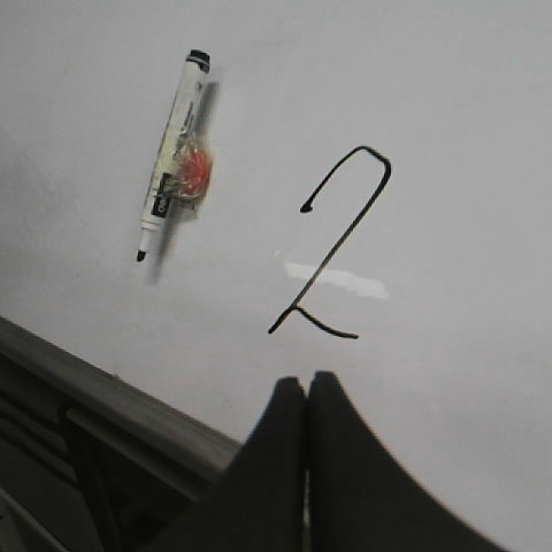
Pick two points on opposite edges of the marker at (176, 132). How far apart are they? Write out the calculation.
True size ≈ 13.6 cm
Opposite edges: (141, 260), (200, 51)
Size in pixels = √((200 − 141)² + (260 − 51)²) = 217 px
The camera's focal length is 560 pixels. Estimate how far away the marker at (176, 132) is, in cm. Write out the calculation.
Distance from the camera = focal length × true size / size in pixels = 560 × 13.6 / 217 = 35.1 cm
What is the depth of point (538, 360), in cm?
23.0
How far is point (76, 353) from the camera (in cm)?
41.1
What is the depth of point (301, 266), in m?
0.31
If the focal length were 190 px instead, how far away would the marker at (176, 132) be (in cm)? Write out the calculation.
Distance from the camera = focal length × true size / size in pixels = 190 × 13.6 / 217 = 11.9 cm
